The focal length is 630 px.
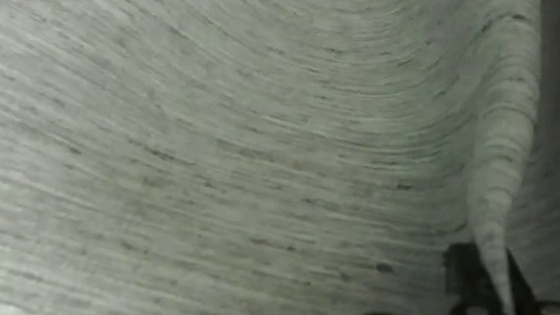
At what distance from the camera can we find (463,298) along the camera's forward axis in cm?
13.0

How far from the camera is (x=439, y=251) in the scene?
0.571ft

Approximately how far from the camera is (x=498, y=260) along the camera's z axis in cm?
14.6

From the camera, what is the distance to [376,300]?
169 mm

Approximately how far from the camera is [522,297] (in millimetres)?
129
